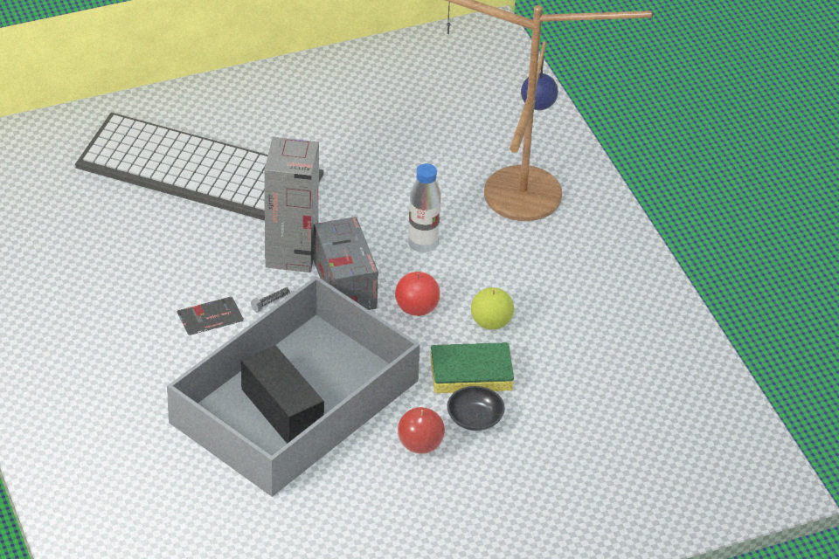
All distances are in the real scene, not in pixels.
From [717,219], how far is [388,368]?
1559 mm

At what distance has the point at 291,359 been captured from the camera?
12.412ft

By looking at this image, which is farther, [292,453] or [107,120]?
[107,120]

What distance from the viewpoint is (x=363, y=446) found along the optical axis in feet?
12.046

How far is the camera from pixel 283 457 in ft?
11.709

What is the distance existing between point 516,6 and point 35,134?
1.670m

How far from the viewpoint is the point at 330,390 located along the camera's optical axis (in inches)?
147.31

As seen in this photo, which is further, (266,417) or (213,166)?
(213,166)

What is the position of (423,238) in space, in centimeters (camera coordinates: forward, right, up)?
(393.6, 0.6, 6.0)

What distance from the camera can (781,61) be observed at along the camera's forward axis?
17.847 ft

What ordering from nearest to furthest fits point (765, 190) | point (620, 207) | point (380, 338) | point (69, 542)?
point (69, 542) < point (380, 338) < point (620, 207) < point (765, 190)

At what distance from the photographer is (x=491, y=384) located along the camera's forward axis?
3.743m

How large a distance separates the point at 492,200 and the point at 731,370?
1.562 ft

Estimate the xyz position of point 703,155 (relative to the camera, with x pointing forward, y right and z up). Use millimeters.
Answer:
(5221, 562, 244)

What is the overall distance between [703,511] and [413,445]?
40.5cm

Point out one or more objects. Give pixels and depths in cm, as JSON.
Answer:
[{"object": "bowl", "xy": [475, 408], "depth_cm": 372.5}, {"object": "card", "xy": [210, 315], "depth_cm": 384.4}]

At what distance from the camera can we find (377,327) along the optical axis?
3.754m

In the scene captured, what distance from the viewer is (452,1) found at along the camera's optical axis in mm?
3816
